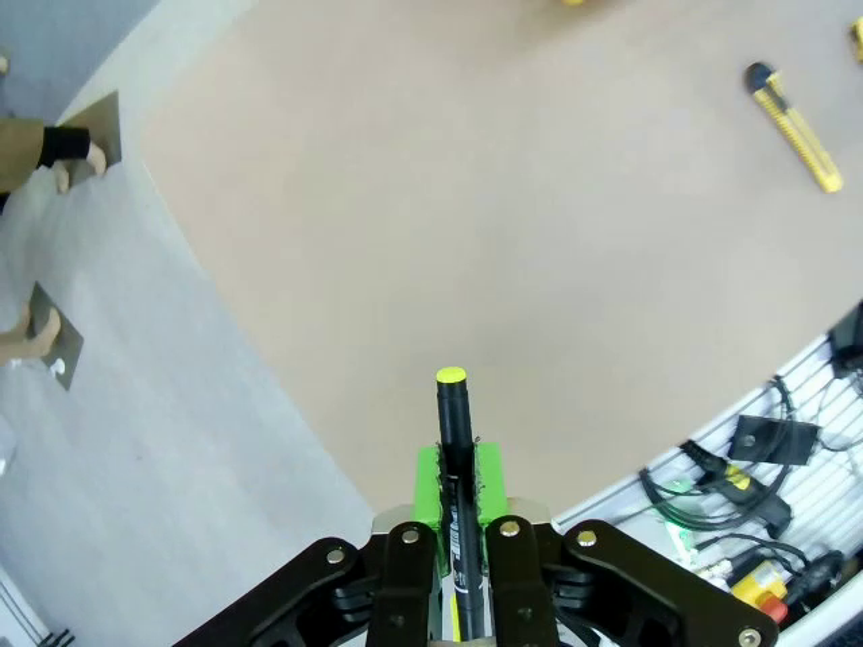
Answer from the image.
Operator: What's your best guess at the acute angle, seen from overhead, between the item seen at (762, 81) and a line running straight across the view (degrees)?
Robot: 45
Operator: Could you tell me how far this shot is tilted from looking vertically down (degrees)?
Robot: 14
